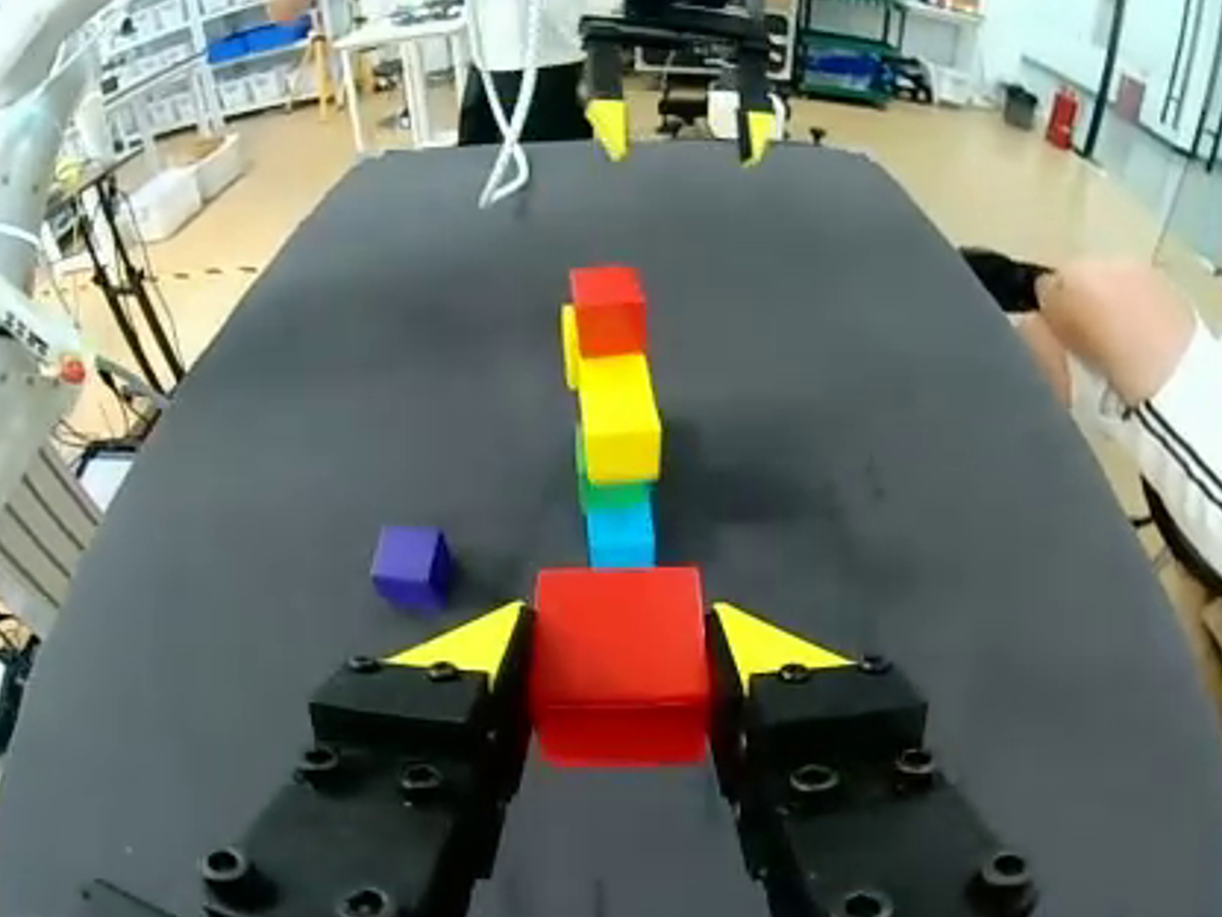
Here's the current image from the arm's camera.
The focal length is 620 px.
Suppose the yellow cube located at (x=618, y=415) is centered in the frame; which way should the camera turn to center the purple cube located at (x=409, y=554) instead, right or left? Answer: Left.
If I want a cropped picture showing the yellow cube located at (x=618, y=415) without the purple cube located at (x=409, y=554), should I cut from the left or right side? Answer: Left.
